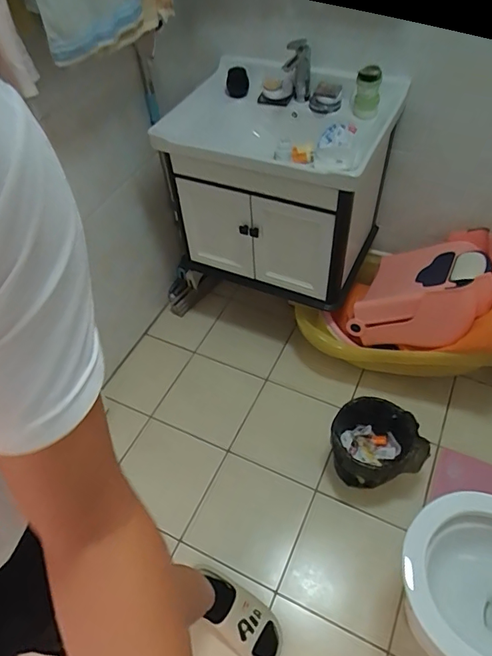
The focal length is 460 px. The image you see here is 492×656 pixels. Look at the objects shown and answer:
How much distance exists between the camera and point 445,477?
4.705 ft

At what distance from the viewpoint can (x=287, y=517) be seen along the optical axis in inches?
54.80

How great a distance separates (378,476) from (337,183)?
0.783 meters

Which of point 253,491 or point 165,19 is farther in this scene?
point 253,491

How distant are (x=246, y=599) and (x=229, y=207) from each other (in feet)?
3.522

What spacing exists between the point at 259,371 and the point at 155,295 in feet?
1.789

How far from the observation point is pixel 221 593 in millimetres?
1210

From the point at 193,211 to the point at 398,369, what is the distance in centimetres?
82.5

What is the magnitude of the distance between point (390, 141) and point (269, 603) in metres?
1.446

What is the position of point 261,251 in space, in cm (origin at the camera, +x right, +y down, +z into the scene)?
(4.8, -23.5, 141.7)

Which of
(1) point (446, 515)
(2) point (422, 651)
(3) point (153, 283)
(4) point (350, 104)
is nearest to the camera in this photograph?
(1) point (446, 515)

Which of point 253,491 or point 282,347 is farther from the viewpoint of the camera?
point 282,347

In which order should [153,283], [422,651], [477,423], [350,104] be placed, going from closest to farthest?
[422,651]
[350,104]
[477,423]
[153,283]

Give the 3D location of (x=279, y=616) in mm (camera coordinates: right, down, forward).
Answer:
(87, 761, 1216)

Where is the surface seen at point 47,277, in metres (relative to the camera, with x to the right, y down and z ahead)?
(-0.103, -0.026, 0.239)

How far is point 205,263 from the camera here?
62.90 inches

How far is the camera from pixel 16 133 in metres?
0.209

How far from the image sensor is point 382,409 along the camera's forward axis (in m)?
1.311

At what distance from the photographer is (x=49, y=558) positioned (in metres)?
0.363

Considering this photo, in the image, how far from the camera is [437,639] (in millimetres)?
887

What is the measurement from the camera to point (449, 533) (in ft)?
3.289

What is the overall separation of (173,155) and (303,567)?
1228 mm

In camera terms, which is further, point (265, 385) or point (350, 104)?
point (265, 385)
